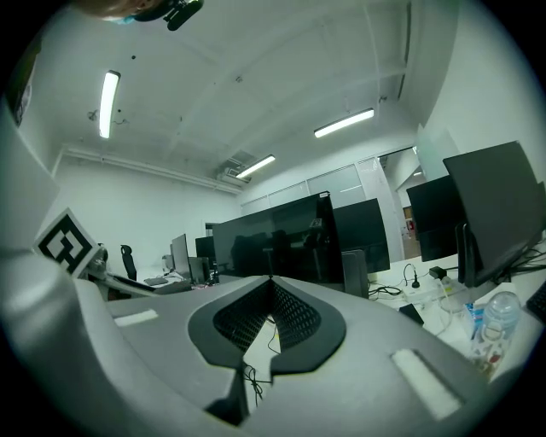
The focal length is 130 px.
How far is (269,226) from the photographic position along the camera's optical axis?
43.0 centimetres

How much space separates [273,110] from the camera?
84.41 inches

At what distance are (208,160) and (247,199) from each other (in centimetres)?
160.1

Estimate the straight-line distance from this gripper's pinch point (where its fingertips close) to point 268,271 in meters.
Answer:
0.35

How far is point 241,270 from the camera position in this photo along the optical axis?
0.50 m

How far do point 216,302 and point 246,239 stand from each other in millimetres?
435

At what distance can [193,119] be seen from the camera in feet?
6.26

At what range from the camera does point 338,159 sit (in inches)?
98.50

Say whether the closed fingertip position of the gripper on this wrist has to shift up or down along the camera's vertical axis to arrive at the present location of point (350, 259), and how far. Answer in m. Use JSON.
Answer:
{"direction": "down", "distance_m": 0.107}

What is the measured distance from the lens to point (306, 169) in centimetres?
290.2

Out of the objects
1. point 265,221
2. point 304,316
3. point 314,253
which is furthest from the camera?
point 265,221

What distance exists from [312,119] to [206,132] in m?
2.37

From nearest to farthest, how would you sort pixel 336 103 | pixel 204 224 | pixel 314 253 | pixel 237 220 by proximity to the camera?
pixel 314 253, pixel 237 220, pixel 336 103, pixel 204 224

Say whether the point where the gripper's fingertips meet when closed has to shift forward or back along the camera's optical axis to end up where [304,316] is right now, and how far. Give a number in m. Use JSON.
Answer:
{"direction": "back", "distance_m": 0.042}

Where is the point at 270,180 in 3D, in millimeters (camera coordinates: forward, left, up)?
(3468, 87, 956)

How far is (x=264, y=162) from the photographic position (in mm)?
2707

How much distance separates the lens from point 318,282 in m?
0.33

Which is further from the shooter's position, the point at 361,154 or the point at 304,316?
the point at 361,154

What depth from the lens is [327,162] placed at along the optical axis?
8.643ft

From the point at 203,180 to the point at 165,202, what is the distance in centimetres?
108.6

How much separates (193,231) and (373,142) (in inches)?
178.76

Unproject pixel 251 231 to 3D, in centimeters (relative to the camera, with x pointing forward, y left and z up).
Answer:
(47.6, 8.5, -6.2)

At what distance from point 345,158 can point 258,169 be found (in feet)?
7.85

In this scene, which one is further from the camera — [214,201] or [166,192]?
[214,201]

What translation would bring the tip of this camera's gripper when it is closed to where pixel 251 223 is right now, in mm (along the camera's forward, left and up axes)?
(370, 78, 24)

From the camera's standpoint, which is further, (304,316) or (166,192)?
(166,192)

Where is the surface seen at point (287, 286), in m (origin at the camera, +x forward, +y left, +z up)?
(0.087, -0.009, -0.052)
